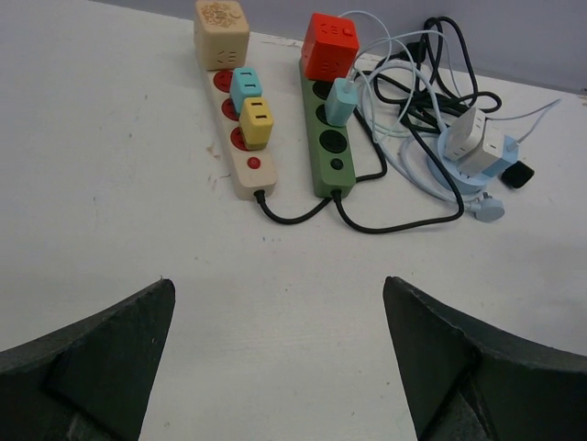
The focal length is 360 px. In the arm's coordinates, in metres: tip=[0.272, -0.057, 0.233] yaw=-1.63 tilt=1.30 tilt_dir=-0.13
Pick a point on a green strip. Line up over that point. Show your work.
Green strip: pixel (328, 152)
Where the gripper would land: (230, 348)
Error right in the picture ~ 0.100 m
Error up in the picture ~ 0.229 m
Picture right, in the arm's axes = (cos(yaw), sin(yaw)) = (cos(-1.63), sin(-1.63)) = (-0.059, -0.998)
Picture up, in the arm's axes = (-sin(yaw), cos(yaw)) = (0.998, -0.059)
Move = error right * picture right + error up * picture up = 0.100 * (-0.059, -0.998) + 0.229 * (0.998, -0.059) = (0.223, -0.113) m
Goal = tip + move = (0.272, -0.057) + (0.223, -0.113) = (0.495, -0.170) m
Distance to move = sqrt(0.223**2 + (-0.113)**2) = 0.250 m
Lined up before the move (within 0.02 m)? 0.250 >= 0.02, so no
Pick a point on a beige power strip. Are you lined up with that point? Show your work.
Beige power strip: pixel (250, 175)
Where the gripper would land: (230, 348)
Error right in the picture ~ 0.006 m
Error up in the picture ~ 0.182 m
Picture right, in the arm's axes = (cos(yaw), sin(yaw)) = (cos(-1.63), sin(-1.63)) = (-0.059, -0.998)
Picture up, in the arm's axes = (-sin(yaw), cos(yaw)) = (0.998, -0.059)
Move = error right * picture right + error up * picture up = 0.006 * (-0.059, -0.998) + 0.182 * (0.998, -0.059) = (0.181, -0.017) m
Goal = tip + move = (0.272, -0.057) + (0.181, -0.017) = (0.453, -0.074) m
Distance to move = sqrt(0.181**2 + (-0.017)**2) = 0.182 m
Lined up (within 0.02 m)? 0.182 >= 0.02, so no
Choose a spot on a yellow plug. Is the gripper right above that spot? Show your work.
Yellow plug: pixel (255, 123)
Where the gripper would land: (230, 348)
Error right in the picture ~ 0.002 m
Error up in the picture ~ 0.218 m
Picture right, in the arm's axes = (cos(yaw), sin(yaw)) = (cos(-1.63), sin(-1.63)) = (-0.059, -0.998)
Picture up, in the arm's axes = (-sin(yaw), cos(yaw)) = (0.998, -0.059)
Move = error right * picture right + error up * picture up = 0.002 * (-0.059, -0.998) + 0.218 * (0.998, -0.059) = (0.217, -0.015) m
Goal = tip + move = (0.272, -0.057) + (0.217, -0.015) = (0.489, -0.072) m
Distance to move = sqrt(0.217**2 + (-0.015)**2) = 0.218 m
Lined up (within 0.02 m)? 0.218 >= 0.02, so no
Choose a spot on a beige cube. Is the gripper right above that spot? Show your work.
Beige cube: pixel (221, 33)
Where the gripper would land: (230, 348)
Error right in the picture ~ -0.044 m
Error up in the picture ~ 0.331 m
Picture right, in the arm's axes = (cos(yaw), sin(yaw)) = (cos(-1.63), sin(-1.63)) = (-0.059, -0.998)
Picture up, in the arm's axes = (-sin(yaw), cos(yaw)) = (0.998, -0.059)
Move = error right * picture right + error up * picture up = -0.044 * (-0.059, -0.998) + 0.331 * (0.998, -0.059) = (0.333, 0.024) m
Goal = tip + move = (0.272, -0.057) + (0.333, 0.024) = (0.605, -0.033) m
Distance to move = sqrt(0.333**2 + 0.024**2) = 0.334 m
Lined up (within 0.02 m)? 0.334 >= 0.02, so no
